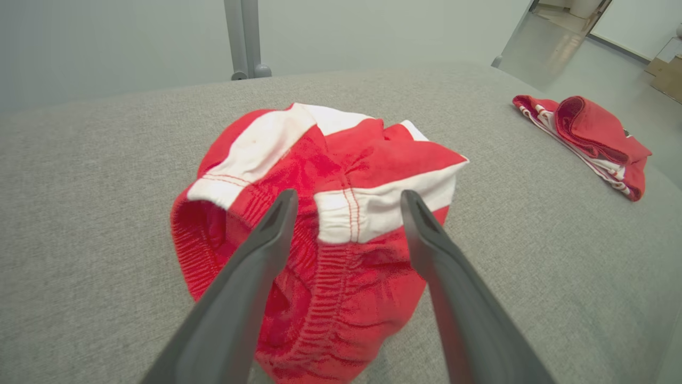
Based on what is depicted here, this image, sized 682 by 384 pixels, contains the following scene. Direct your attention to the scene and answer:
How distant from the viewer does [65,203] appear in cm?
17.2

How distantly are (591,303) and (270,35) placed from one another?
0.695m

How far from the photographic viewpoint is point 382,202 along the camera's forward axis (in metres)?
0.117

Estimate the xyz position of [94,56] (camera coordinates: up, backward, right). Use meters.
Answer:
(0.232, -0.452, -0.454)

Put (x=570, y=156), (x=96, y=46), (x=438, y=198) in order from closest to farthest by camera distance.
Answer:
(x=438, y=198) < (x=570, y=156) < (x=96, y=46)

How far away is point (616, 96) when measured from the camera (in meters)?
1.713

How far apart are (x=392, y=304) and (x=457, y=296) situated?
6.5 cm

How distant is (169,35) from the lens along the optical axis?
490 mm

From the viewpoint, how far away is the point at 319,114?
0.197 metres

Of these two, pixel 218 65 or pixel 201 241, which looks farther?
pixel 218 65

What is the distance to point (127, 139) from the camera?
22.3 cm

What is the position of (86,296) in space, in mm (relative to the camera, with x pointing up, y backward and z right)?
(-64, -137, -142)

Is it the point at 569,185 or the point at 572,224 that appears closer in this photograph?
the point at 572,224

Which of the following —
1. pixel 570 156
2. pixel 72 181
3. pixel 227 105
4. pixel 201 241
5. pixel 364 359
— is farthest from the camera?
pixel 570 156

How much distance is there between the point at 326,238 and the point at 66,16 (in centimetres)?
61.3

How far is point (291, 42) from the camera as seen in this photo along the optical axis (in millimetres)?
630

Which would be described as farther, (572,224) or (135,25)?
(135,25)

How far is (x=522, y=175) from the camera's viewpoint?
0.912 feet

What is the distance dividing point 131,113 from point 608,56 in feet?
12.254

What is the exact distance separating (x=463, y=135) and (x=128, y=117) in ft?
1.182

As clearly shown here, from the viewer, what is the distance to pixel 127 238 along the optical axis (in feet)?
0.533

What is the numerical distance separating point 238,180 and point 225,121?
0.159 m

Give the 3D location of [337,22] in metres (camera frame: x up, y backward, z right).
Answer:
(0.403, -0.646, -0.010)
